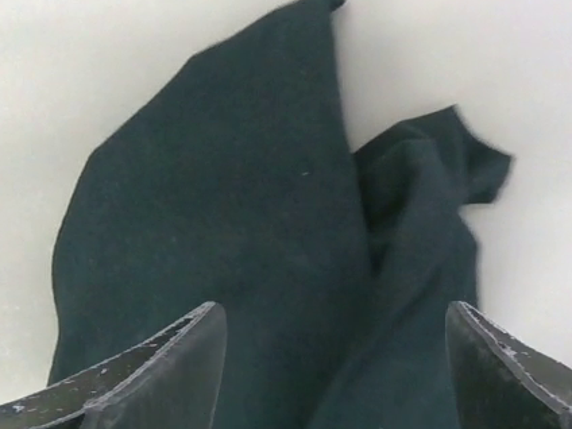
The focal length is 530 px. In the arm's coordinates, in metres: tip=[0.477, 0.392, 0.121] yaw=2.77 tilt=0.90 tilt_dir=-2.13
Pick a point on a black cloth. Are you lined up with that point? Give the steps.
Black cloth: at (230, 194)
Going straight down, the gripper lands at: (305, 299)
Gap right in the picture ≈ -0.028 m
Gap up in the picture ≈ 0.041 m
Picture right, in the arm's axes = (cos(yaw), sin(yaw)) = (cos(2.77), sin(2.77)) = (-0.932, 0.363)
Picture up, in the arm's axes = (-sin(yaw), cos(yaw)) = (-0.363, -0.932)
Move = gap right × picture right + gap up × picture up = -0.028 × (-0.932, 0.363) + 0.041 × (-0.363, -0.932) = (0.011, -0.048) m
Goal = tip + move = (0.477, 0.392) + (0.011, -0.048) = (0.488, 0.344) m
Distance to move = √(0.011² + (-0.048)²) = 0.049 m
Lined up (within 0.02 m)? 0.049 ≥ 0.02, so no
